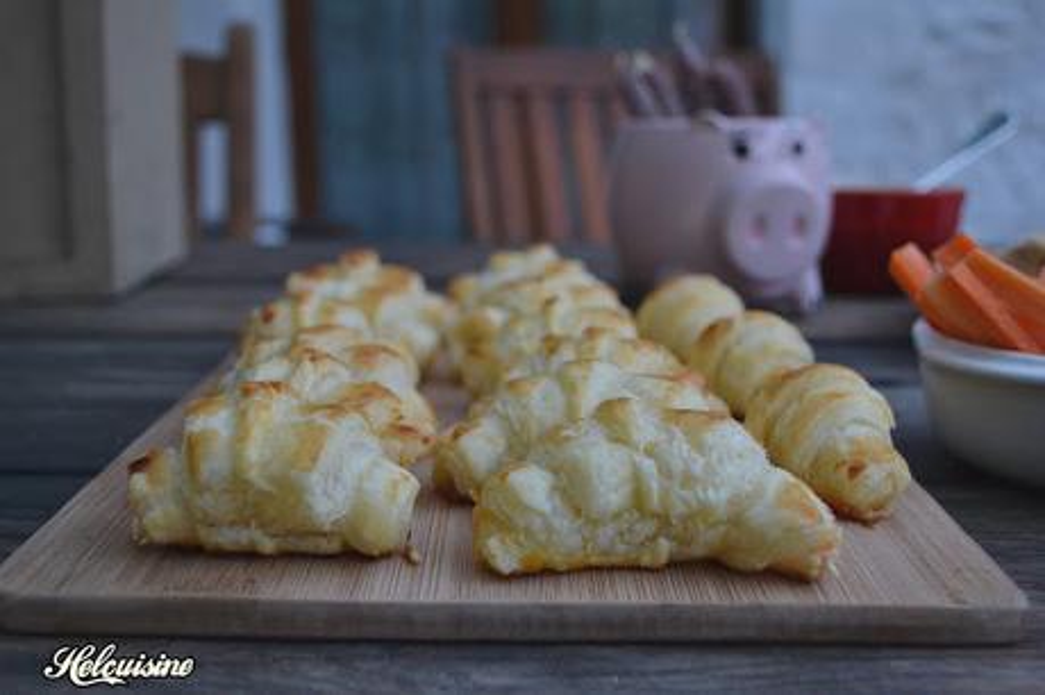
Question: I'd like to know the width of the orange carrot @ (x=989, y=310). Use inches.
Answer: About 0.5 in

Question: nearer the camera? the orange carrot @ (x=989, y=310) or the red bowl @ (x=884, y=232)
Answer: The orange carrot

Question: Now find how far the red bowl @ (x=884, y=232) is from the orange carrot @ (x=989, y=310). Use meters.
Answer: About 0.364 m

